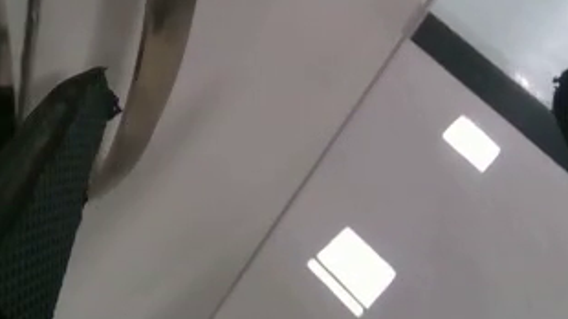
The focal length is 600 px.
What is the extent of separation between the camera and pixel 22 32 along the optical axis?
14.4cm

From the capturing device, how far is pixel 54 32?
0.153m

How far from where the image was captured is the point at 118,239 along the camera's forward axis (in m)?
0.308

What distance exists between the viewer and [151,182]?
0.282m
